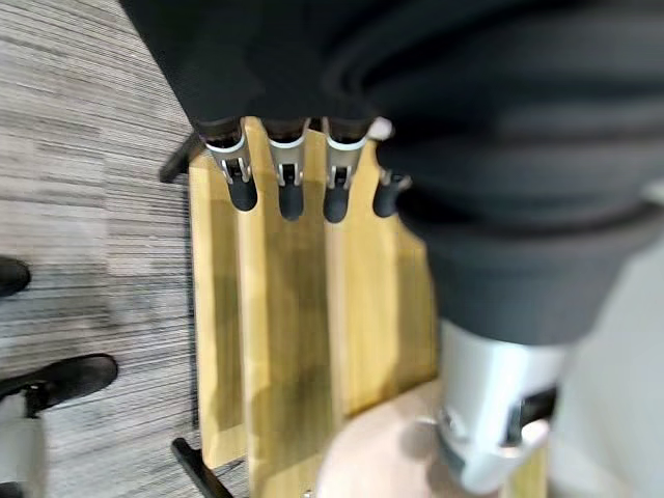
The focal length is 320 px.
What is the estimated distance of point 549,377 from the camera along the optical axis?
0.067 metres

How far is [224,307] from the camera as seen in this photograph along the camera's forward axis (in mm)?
564

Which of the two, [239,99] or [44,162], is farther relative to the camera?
[44,162]

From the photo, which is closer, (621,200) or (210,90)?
(621,200)

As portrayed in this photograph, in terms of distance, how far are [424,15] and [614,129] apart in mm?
30

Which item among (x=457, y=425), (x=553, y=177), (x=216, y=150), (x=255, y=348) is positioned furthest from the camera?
(x=255, y=348)

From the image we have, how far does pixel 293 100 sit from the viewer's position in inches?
3.14

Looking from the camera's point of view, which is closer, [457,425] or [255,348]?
[457,425]

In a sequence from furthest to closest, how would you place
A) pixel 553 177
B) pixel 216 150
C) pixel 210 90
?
pixel 216 150 > pixel 210 90 > pixel 553 177

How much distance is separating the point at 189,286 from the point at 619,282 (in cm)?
64.6

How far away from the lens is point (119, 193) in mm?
557

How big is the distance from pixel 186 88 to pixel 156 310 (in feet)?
1.988

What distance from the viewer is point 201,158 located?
0.525 m

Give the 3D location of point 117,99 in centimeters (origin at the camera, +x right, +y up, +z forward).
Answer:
(-38.6, 29.3, 55.8)

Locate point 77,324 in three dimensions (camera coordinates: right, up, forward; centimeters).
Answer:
(-42.4, -8.9, 51.9)

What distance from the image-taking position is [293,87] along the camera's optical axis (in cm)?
7.5

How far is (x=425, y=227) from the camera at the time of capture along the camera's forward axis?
0.213 ft

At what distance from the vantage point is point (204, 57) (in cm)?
6.5

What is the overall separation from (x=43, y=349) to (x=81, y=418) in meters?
0.128

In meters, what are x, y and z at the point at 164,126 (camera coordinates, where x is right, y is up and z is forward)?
(-0.329, 0.265, 0.603)

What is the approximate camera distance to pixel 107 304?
1.785 feet

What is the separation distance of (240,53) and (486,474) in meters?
0.139

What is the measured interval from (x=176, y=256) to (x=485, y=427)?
63.0 centimetres
